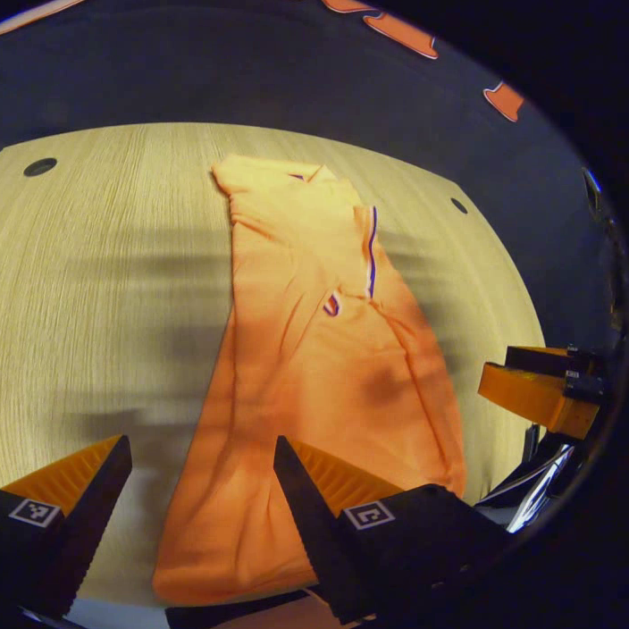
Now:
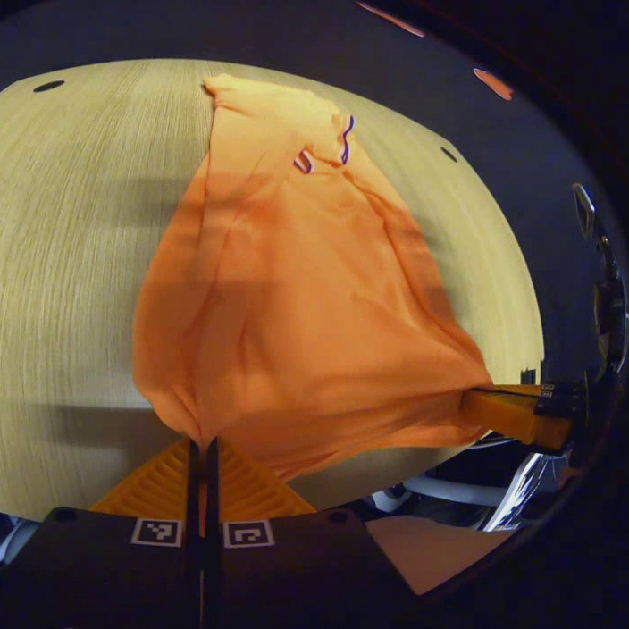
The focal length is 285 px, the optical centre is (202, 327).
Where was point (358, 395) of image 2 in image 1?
hidden
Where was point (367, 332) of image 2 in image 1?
[387, 443]
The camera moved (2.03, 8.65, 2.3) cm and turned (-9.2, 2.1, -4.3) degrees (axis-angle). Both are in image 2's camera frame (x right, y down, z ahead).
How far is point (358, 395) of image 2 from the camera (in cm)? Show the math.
Match in image 1: hidden, so can't triangulate
Depth by eye ≈ 17.2 cm
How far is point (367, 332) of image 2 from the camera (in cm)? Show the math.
Match in image 1: (387, 443)
Lens distortion: too large to triangulate
Depth by eye ≈ 18.6 cm
